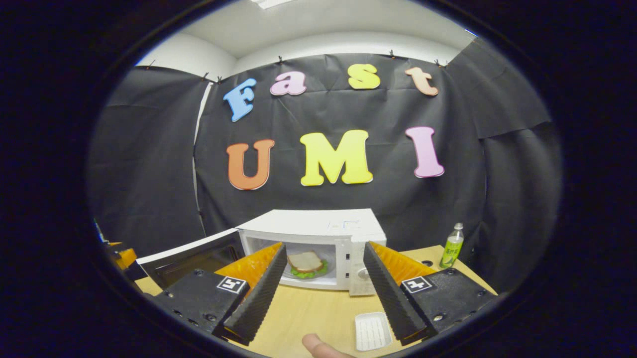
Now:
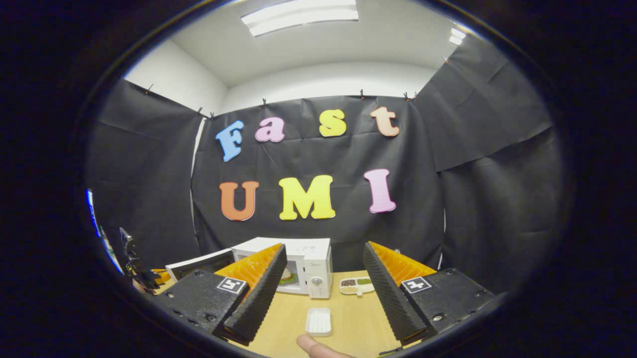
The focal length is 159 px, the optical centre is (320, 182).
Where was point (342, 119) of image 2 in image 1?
[375, 73]
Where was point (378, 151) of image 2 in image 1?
[419, 108]
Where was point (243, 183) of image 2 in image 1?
[255, 143]
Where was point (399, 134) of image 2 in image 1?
[438, 94]
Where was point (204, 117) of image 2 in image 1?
[210, 82]
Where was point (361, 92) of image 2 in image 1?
[391, 53]
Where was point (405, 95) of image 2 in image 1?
[436, 62]
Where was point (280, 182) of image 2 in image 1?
[302, 138]
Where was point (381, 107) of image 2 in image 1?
[416, 67]
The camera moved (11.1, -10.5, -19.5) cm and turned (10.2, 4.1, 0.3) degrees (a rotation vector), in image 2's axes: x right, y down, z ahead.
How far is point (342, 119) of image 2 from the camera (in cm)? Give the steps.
Match in image 1: (375, 73)
Lens distortion: too large to triangulate
Estimated depth ≈ 105.6 cm
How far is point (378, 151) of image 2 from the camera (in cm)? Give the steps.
Match in image 1: (419, 108)
Lens distortion: too large to triangulate
Estimated depth ≈ 96.6 cm
